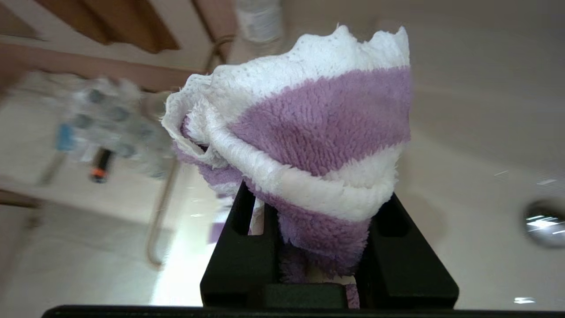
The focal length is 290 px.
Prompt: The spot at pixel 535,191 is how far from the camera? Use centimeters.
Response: 41.9 cm

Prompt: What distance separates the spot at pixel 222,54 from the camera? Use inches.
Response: 20.2 in

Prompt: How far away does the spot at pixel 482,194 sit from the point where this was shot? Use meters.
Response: 0.427 m

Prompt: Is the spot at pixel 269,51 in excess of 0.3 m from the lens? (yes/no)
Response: Yes

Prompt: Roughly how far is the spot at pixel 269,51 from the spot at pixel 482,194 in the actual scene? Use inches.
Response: 15.9 in

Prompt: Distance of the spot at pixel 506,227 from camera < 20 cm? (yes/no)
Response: No

